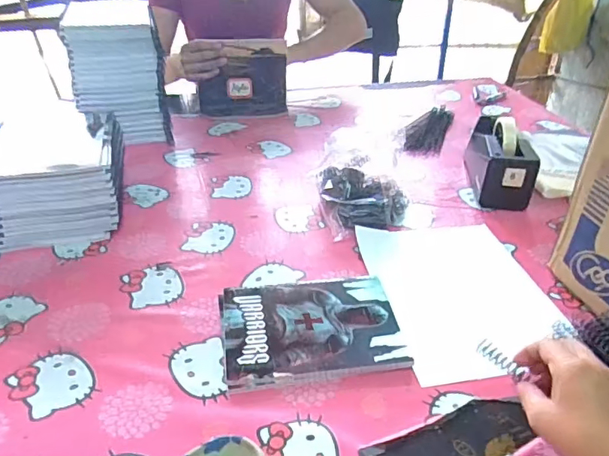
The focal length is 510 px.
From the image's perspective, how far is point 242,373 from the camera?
1.729 ft

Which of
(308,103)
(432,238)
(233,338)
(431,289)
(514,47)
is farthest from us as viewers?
(514,47)

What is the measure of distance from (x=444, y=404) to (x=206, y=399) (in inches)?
9.41

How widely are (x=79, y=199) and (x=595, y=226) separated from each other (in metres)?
0.668

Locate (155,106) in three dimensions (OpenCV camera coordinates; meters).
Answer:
(-0.285, -0.232, 0.976)

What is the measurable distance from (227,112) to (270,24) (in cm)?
35.7

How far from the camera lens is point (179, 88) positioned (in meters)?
1.390

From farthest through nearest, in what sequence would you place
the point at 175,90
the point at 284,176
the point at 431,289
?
the point at 175,90 > the point at 284,176 > the point at 431,289

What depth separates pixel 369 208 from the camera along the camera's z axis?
744mm

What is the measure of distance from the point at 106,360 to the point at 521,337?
1.457ft

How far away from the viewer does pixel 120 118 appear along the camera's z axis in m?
0.976

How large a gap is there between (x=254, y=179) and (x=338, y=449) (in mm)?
546

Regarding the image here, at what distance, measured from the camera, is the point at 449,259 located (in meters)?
0.716

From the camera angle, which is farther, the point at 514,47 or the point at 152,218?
the point at 514,47

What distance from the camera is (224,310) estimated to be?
602 mm

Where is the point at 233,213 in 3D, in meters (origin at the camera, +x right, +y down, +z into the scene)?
(-0.113, -0.023, 0.806)

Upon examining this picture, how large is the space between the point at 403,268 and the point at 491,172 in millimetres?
247

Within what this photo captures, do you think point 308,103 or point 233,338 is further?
point 308,103

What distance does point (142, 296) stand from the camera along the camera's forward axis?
636mm

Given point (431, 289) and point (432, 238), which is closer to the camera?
point (431, 289)

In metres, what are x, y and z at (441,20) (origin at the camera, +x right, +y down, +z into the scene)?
(0.521, -0.787, 1.930)

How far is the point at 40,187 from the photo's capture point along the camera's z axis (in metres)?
0.680

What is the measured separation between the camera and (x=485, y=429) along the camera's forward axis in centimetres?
48.7
